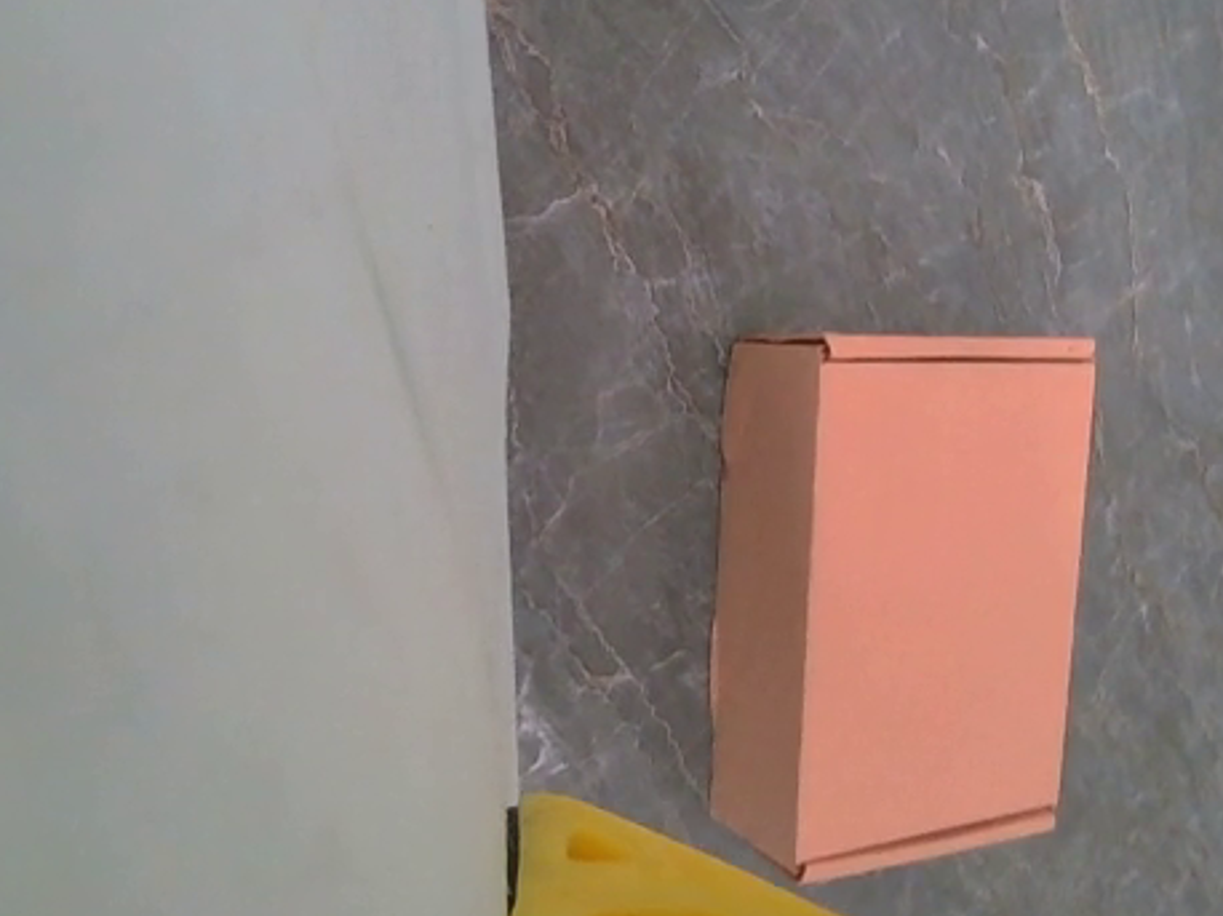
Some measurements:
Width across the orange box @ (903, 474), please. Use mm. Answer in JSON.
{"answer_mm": 110}
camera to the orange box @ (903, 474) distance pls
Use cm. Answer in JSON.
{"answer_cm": 28.8}
